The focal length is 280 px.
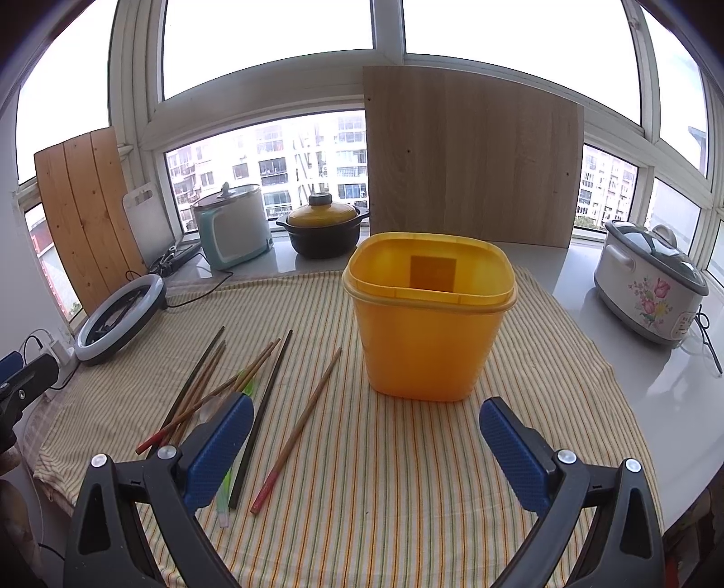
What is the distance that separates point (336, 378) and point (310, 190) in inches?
21.77

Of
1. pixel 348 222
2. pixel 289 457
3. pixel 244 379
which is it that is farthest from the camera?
pixel 348 222

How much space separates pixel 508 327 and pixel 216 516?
1.401 ft

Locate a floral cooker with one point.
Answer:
(652, 281)

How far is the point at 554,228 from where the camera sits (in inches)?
22.79

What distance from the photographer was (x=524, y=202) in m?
0.555

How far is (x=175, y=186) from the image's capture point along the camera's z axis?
0.642 meters

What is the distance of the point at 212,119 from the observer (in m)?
0.482

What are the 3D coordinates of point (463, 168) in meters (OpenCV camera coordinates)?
(0.219, -0.323, 0.527)

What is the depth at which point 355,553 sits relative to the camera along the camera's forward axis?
6.35 inches

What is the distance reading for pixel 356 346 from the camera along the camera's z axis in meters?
0.352

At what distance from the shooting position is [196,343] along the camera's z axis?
0.364 meters

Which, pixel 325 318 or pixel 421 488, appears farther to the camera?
pixel 325 318

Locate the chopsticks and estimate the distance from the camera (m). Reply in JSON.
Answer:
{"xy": [299, 425], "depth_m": 0.259}

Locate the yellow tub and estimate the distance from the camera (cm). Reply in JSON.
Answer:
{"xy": [428, 321], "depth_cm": 20.2}

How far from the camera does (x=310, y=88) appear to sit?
453mm

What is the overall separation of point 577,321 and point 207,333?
1.981 feet

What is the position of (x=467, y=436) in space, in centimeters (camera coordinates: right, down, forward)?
(10.2, 12.0, 24.4)

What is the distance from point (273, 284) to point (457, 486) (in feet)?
1.397

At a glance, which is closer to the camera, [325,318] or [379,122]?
[325,318]
